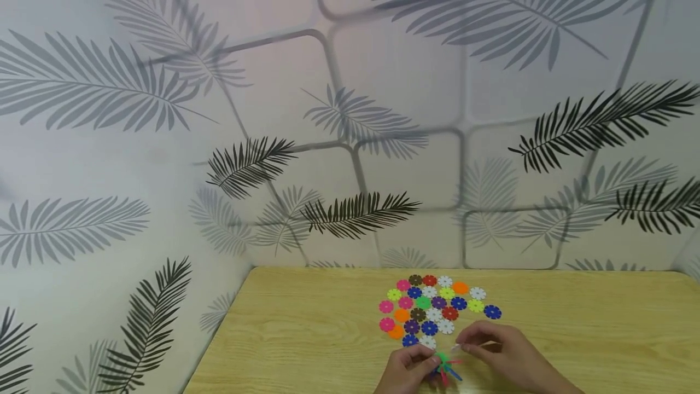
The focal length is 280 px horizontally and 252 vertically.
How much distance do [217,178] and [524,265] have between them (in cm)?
71.6

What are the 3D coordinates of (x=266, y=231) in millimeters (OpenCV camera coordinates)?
(-208, 94, 712)

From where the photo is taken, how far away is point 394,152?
1.688 feet

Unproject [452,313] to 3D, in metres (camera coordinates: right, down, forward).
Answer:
(0.218, 0.269, 0.595)

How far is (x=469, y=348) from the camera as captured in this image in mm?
461

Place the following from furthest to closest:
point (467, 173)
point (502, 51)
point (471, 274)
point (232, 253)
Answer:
point (232, 253) → point (471, 274) → point (467, 173) → point (502, 51)

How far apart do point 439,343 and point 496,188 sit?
35.0cm

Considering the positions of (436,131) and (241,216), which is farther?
(241,216)

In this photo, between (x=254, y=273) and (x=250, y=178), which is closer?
(x=250, y=178)

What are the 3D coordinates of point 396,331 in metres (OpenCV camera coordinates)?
(0.098, 0.306, 0.583)

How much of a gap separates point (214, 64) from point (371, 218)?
0.434m

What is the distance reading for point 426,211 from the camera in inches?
23.54

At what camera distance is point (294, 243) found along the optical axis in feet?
2.397

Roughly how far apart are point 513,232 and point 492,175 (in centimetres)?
16.5

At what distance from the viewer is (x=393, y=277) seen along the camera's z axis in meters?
0.697

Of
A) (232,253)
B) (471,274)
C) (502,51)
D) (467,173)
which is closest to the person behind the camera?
(502,51)

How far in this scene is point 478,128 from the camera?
0.470 m

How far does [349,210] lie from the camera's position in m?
0.634

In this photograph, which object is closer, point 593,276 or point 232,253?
point 593,276

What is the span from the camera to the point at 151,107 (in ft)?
1.655

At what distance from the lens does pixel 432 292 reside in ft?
2.100

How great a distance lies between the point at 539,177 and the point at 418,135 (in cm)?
23.2

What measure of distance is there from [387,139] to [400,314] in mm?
414
